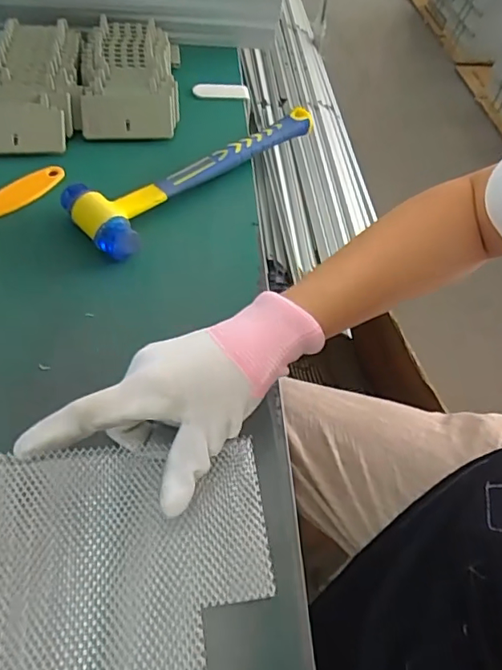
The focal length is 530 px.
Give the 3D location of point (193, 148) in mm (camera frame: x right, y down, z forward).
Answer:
(-59, -192, 534)

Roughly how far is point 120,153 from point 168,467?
0.334 m

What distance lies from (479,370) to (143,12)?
0.842 meters

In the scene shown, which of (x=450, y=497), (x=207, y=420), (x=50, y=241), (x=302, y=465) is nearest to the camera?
(x=207, y=420)

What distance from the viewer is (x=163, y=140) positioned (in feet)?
1.671

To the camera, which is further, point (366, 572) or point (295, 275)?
point (295, 275)

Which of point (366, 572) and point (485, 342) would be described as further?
point (485, 342)

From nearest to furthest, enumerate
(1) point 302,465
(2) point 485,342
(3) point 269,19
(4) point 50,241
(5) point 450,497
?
1. (4) point 50,241
2. (5) point 450,497
3. (1) point 302,465
4. (3) point 269,19
5. (2) point 485,342

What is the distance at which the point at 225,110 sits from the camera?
564 millimetres

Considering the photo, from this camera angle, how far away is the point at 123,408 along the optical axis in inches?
10.89

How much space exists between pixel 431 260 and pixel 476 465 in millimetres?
221

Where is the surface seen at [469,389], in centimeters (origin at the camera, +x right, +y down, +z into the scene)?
(42.4, 10.4, 105.1)

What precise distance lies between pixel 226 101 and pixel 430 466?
1.389ft

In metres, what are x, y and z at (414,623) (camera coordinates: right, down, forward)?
(0.126, 0.221, 0.431)

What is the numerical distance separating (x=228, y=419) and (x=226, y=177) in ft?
0.874

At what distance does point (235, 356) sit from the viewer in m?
0.293

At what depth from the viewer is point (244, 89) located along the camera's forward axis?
1.858 ft

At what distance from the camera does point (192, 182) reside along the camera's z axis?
1.493ft

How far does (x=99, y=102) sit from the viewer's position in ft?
1.592

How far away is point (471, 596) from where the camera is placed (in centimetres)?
40.9

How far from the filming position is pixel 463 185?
37.1cm

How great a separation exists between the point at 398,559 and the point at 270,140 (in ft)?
1.285

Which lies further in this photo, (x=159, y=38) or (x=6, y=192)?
(x=159, y=38)
